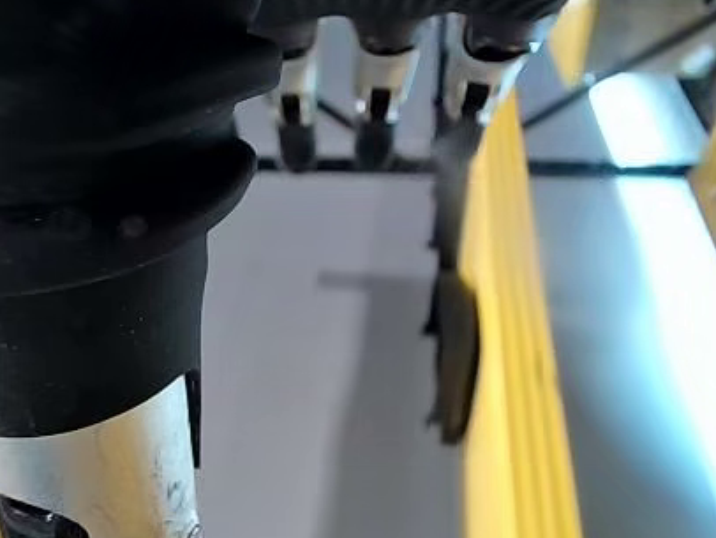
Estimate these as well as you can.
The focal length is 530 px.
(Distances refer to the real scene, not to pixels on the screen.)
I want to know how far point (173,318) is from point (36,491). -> approx. 1.2 in
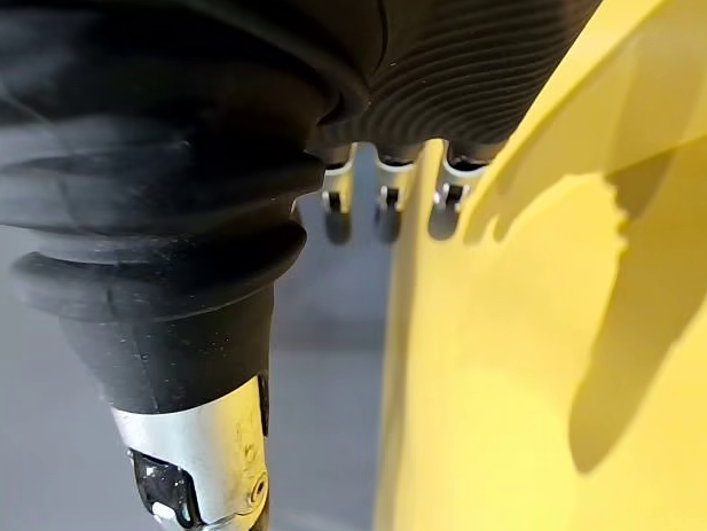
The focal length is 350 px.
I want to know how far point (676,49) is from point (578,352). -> approx. 4.8 in
